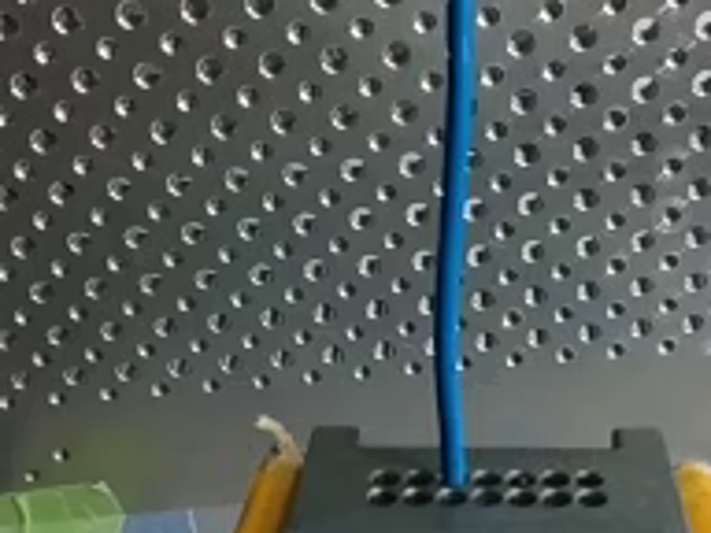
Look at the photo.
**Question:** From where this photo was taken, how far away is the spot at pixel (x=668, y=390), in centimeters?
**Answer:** I'd estimate 43.9 cm.

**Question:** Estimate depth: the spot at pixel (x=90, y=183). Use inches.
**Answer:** 15.6 in.

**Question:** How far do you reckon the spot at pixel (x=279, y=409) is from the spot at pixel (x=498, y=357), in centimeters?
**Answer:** About 9.1 cm, straight-line.

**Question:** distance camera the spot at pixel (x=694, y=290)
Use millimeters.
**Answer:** Looks like 410 mm.

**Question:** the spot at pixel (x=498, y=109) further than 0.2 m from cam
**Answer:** Yep

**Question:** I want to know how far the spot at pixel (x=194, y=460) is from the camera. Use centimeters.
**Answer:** That's 47.1 cm.

